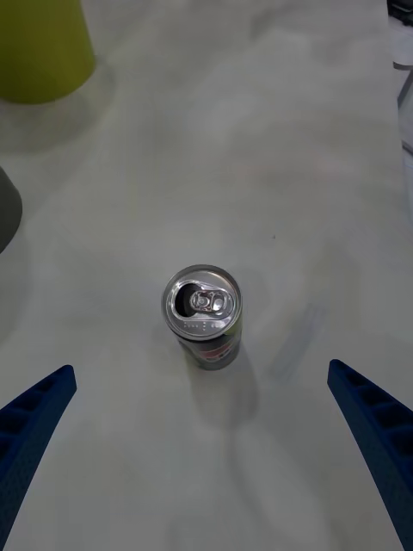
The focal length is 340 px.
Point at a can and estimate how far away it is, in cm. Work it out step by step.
Position in the image: (202, 313)
Edge pixels: (177, 337), (240, 291)
Apparent span = sqrt((240 - 177)^2 + (337 - 291)^2) = 78 px
True span: about 4.9 cm
Depth = focal length * true span / apparent span = 340 * 4.9 / 78 = 21.4 cm
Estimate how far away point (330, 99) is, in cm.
43.5
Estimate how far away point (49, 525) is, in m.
0.26
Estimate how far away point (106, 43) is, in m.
0.53
